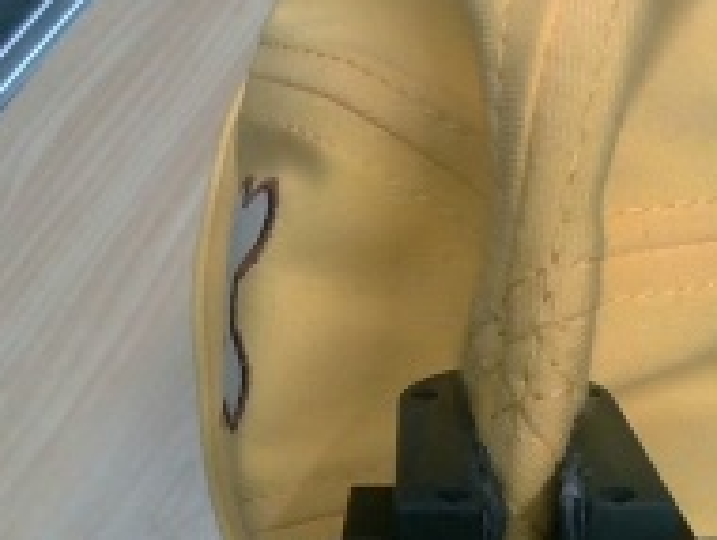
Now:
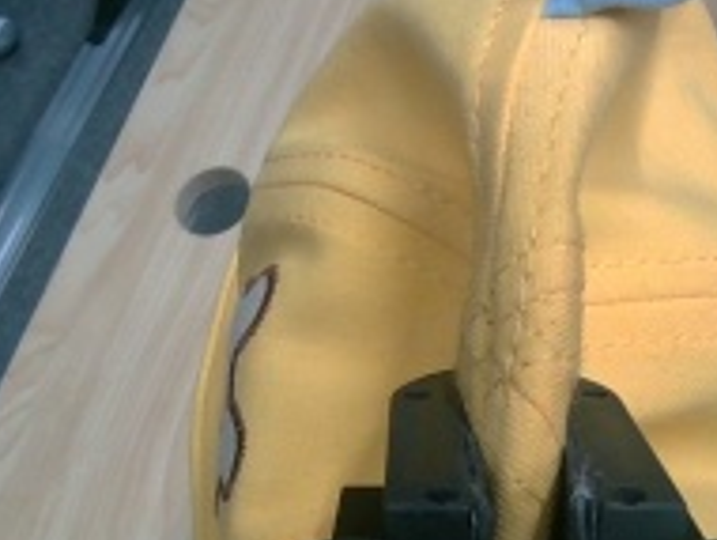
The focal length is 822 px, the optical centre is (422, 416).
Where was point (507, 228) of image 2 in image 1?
moved
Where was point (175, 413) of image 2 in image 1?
out of view
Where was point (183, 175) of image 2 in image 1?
out of view
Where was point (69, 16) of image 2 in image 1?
out of view
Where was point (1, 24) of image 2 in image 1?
out of view
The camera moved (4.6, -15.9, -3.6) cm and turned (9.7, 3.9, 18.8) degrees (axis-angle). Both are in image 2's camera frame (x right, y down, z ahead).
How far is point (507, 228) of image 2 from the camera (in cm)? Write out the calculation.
In image 1: it moved, so can't triangulate
Depth ≈ 9.0 cm
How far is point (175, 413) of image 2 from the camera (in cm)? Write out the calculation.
In image 1: out of view, so can't triangulate
Depth ≈ 46.7 cm
